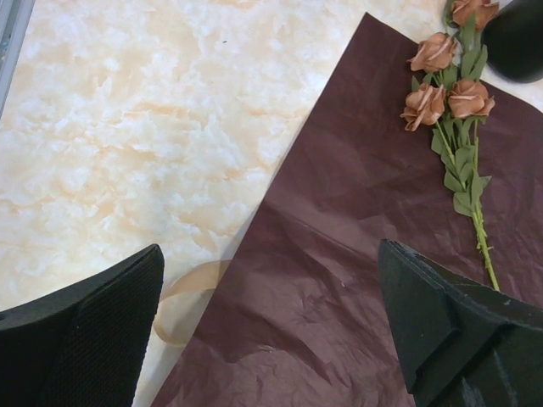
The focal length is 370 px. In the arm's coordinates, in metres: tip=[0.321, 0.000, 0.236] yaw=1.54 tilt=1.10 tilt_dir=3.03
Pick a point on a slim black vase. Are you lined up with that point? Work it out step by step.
Slim black vase: pixel (542, 31)
Where the gripper would land if lowered straight down: (240, 271)
Gap right in the image ≈ 0.306 m
Gap up in the image ≈ 0.247 m
Image right, in the arm's axes = (cos(yaw), sin(yaw)) = (cos(1.54), sin(1.54)) = (0.031, 1.000)
Image up, in the arm's axes = (-sin(yaw), cos(yaw)) = (-1.000, 0.031)
Move = gap right × image right + gap up × image up = 0.306 × (0.031, 1.000) + 0.247 × (-1.000, 0.031) = (-0.238, 0.314) m
New position = tip + move = (0.321, 0.000) + (-0.238, 0.314) = (0.083, 0.314) m
Length of the move = √((-0.238)² + 0.314²) = 0.394 m
Lined up (within 0.02 m)? 0.394 ≥ 0.02, so no
